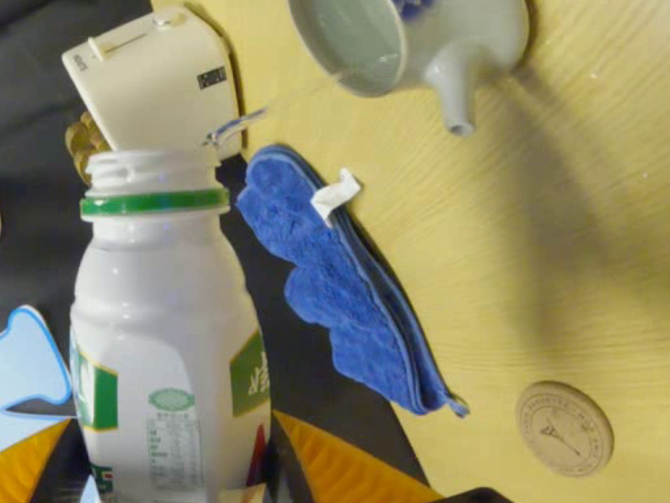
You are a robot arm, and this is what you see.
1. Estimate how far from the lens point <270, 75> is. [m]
The depth is 0.363 metres.
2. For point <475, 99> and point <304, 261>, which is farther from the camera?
It's point <304, 261>.
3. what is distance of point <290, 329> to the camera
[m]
Roughly 0.555 metres.
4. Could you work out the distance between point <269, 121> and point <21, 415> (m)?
Roughly 0.555 metres in a straight line.
